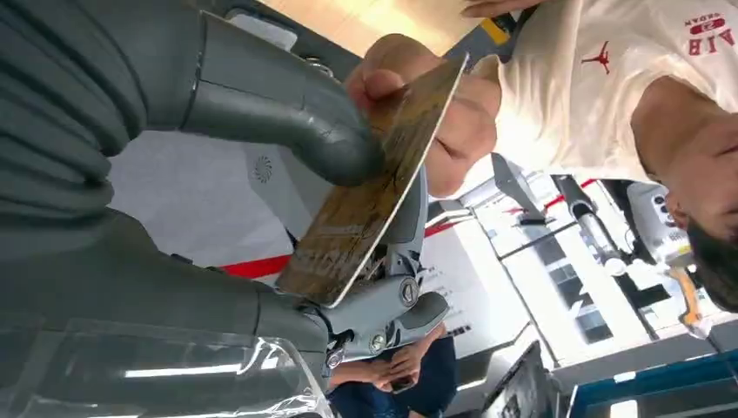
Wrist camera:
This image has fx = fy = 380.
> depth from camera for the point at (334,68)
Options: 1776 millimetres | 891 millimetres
1776 millimetres
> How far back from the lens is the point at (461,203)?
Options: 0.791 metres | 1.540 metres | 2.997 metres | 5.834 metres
5.834 metres
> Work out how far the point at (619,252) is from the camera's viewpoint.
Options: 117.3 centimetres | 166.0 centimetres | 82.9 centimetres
166.0 centimetres
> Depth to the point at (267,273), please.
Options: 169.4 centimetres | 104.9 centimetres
104.9 centimetres
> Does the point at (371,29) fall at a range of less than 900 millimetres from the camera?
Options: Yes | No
Yes
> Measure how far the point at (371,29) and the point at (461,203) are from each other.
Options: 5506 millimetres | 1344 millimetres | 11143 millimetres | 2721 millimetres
5506 millimetres
